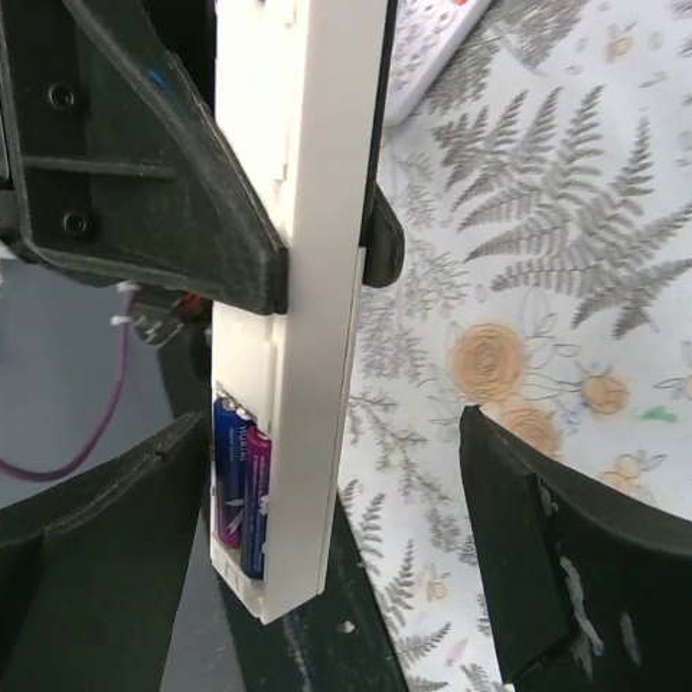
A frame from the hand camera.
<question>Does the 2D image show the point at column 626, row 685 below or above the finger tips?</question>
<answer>below</answer>
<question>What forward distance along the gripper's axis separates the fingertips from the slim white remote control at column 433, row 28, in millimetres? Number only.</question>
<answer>245</answer>
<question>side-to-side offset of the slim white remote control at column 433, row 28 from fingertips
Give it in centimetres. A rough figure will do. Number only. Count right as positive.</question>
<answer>5</answer>
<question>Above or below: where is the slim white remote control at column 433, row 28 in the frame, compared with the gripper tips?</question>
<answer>above</answer>
